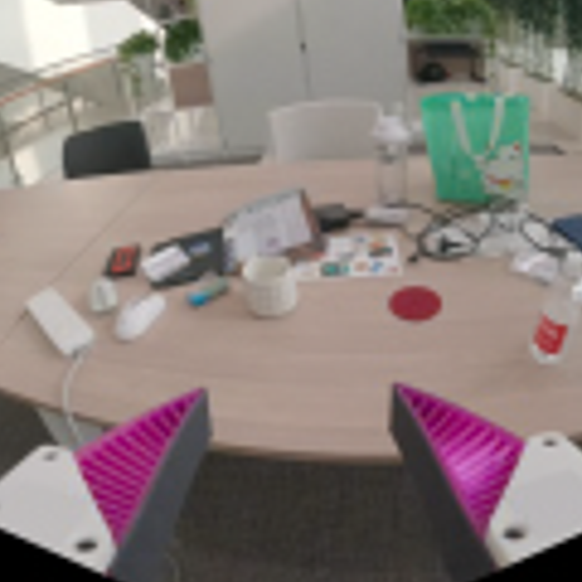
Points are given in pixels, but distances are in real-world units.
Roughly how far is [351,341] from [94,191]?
1122mm

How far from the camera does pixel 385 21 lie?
8.335 ft

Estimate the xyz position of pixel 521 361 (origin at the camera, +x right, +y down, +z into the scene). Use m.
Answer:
(0.338, 0.115, 0.557)

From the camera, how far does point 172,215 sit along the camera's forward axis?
3.587ft

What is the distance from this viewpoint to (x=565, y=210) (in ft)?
2.816

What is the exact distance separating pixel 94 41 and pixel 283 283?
5.096m

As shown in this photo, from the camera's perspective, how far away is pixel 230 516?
120.1 centimetres

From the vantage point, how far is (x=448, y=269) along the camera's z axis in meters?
0.761

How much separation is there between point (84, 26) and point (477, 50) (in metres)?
4.306

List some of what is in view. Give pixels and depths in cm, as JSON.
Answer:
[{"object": "long curved light-wood tabletop", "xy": [337, 371], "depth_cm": 61.0}, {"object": "tall white cabinet", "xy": [298, 31], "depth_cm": 265.9}, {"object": "open grey laptop", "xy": [269, 225], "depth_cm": 92.8}, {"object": "white rounded vessel", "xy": [143, 312], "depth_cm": 72.9}, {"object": "white cup", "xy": [269, 288], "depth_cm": 68.7}, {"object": "black office chair", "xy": [109, 152], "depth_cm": 173.1}]

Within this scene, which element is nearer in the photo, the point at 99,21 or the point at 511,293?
the point at 511,293

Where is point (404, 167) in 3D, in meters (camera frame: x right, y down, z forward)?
(0.260, -0.276, 0.909)

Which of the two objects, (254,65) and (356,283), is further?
(254,65)

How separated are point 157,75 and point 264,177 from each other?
2.690m

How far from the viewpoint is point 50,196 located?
1387mm

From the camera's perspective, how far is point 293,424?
1.791ft

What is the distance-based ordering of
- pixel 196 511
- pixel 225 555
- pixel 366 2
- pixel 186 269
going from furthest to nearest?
pixel 366 2 > pixel 196 511 > pixel 225 555 > pixel 186 269

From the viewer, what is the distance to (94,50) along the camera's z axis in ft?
13.414
